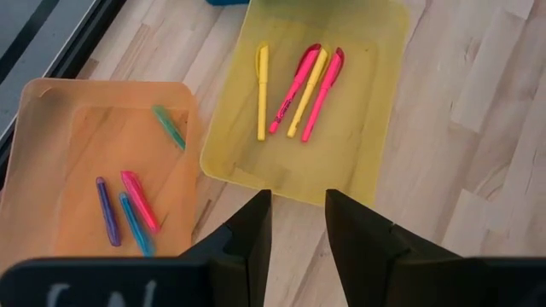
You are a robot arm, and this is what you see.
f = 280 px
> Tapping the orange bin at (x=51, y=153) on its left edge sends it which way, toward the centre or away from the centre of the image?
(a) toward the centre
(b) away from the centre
(a)
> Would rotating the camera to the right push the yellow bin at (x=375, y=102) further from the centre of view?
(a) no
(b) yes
(a)
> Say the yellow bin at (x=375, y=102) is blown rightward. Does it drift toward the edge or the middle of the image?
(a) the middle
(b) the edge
(b)
